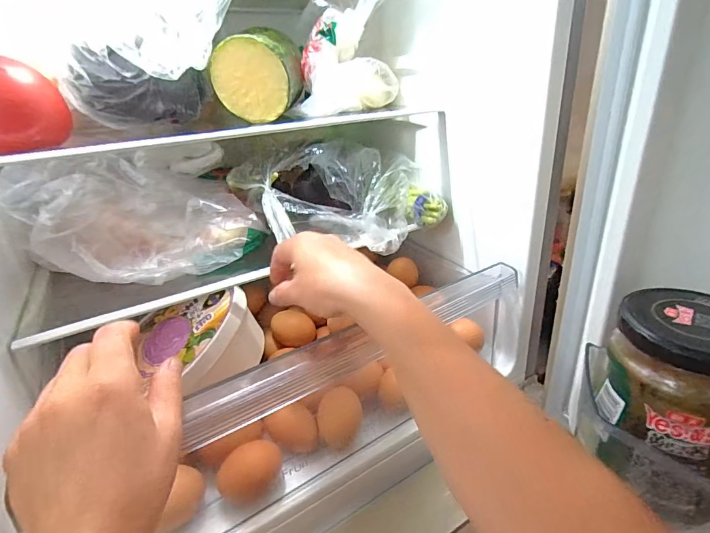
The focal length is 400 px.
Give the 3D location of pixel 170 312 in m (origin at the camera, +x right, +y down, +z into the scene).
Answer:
(-0.214, 0.054, 0.477)

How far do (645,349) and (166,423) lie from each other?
0.29 metres

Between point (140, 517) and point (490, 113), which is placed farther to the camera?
point (490, 113)

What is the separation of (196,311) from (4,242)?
0.18 m

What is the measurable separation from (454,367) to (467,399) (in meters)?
0.02

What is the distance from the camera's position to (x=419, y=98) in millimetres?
467

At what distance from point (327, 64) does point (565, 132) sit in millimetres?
255

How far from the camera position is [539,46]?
0.35 metres

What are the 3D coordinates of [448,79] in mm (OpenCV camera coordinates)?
(103, -204, 429)

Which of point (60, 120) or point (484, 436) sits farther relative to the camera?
point (60, 120)

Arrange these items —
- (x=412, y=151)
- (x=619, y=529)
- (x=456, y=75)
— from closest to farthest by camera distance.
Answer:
(x=619, y=529)
(x=456, y=75)
(x=412, y=151)

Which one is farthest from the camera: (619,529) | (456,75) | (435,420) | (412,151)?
(412,151)

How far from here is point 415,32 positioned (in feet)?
1.46

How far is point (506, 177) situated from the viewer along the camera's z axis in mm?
413

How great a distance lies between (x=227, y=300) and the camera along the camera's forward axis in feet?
1.39

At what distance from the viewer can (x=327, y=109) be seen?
43.7 centimetres

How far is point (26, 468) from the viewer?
0.21 m

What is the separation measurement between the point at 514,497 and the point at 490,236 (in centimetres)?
29.0

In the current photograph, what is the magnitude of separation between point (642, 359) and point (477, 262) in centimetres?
24.5

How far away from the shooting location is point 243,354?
409 mm

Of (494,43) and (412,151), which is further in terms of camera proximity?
(412,151)

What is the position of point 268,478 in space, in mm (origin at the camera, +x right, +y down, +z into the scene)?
(-73, 182, 344)

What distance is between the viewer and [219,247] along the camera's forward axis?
16.85 inches
